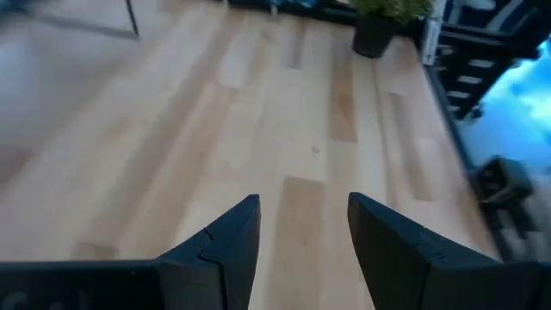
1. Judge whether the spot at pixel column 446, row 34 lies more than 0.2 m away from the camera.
yep
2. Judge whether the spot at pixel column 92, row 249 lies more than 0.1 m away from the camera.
yep
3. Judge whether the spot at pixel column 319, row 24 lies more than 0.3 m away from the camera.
yep
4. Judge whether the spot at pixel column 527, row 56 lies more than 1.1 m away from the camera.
nope
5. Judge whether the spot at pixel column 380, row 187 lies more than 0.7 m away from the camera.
nope
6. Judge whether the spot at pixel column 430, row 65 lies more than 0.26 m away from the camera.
yep
